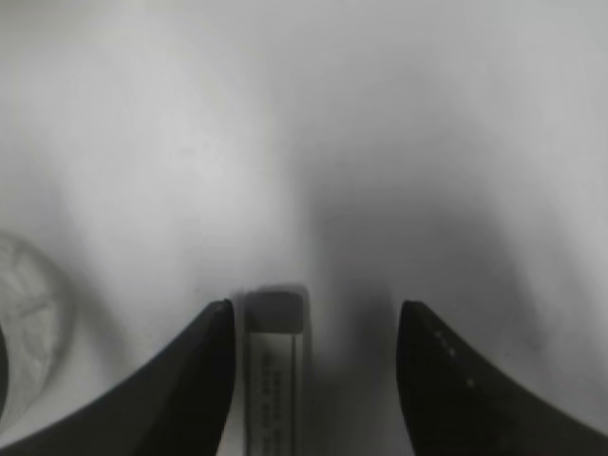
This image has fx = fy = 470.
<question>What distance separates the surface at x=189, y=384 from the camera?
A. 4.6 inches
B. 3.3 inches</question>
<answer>B. 3.3 inches</answer>
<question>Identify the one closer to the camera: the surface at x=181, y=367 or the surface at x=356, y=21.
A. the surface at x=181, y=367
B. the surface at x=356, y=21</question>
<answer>A. the surface at x=181, y=367</answer>
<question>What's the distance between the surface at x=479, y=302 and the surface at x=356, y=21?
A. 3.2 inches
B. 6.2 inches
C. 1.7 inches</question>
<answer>A. 3.2 inches</answer>
